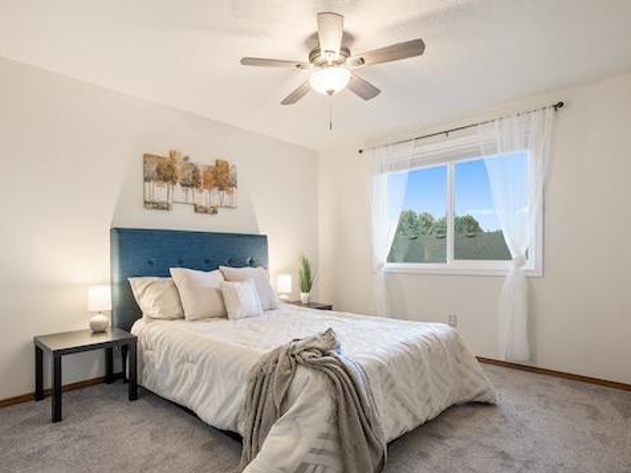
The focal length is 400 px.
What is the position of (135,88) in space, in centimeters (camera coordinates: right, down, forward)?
(-155, -128, 329)

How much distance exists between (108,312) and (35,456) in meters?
1.38

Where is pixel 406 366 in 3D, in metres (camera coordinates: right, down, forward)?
(0.53, 0.77, 2.42)

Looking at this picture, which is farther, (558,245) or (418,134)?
(418,134)

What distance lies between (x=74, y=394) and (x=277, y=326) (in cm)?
166

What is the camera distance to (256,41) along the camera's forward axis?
8.58 ft

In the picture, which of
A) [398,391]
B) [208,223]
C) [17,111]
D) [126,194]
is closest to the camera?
[398,391]

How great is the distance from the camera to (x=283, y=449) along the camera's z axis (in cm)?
174

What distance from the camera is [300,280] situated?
4968 mm

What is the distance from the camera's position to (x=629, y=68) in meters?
3.30

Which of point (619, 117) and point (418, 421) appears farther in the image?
point (619, 117)

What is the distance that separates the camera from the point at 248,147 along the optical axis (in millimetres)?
4501

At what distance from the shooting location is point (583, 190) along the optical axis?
3590mm

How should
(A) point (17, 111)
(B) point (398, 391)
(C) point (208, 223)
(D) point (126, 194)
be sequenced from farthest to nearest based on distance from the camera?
1. (C) point (208, 223)
2. (D) point (126, 194)
3. (A) point (17, 111)
4. (B) point (398, 391)

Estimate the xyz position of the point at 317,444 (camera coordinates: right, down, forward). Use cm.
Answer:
(0, 91, 176)

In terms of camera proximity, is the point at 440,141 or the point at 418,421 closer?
the point at 418,421

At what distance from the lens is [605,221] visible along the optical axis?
3.50 meters

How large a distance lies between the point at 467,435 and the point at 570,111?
2856mm

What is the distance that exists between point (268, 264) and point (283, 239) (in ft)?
1.41

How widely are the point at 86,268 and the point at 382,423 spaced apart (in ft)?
8.46

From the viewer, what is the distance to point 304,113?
13.2 feet

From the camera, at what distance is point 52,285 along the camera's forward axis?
2.94 m

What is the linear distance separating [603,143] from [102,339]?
4.24 metres
